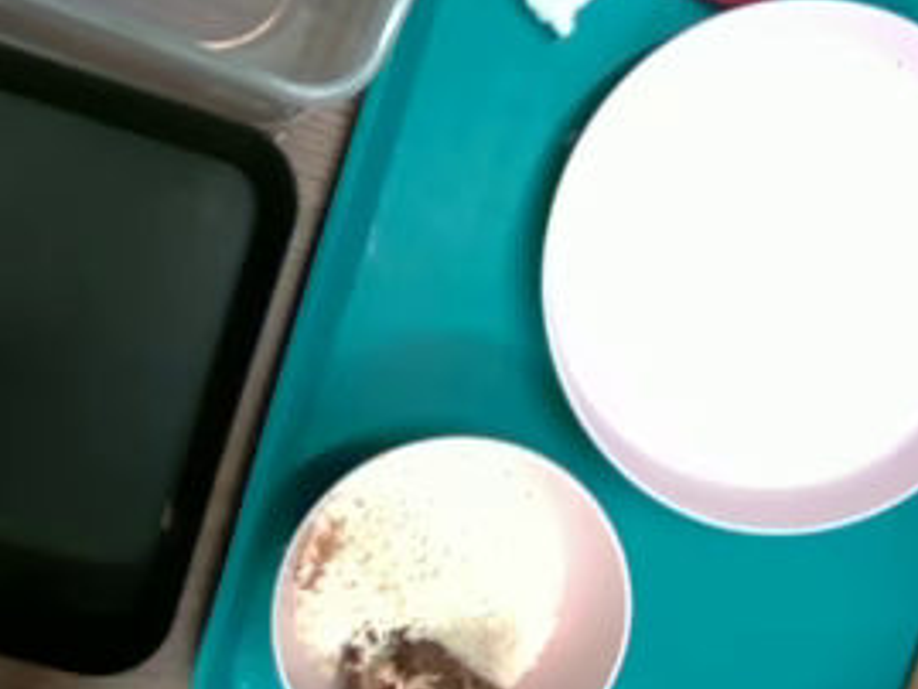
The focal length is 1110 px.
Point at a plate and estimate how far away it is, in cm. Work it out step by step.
Pixel: (793, 271)
Edges: (795, 1), (795, 530)
Apparent span = 530 - 1 = 529 px
Real span: about 18.8 cm
Depth = focal length * real span / apparent span = 1110 * 18.8 / 529 = 39.4 cm
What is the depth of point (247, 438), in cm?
39.2
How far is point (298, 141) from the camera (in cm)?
37.9
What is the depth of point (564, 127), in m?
0.391
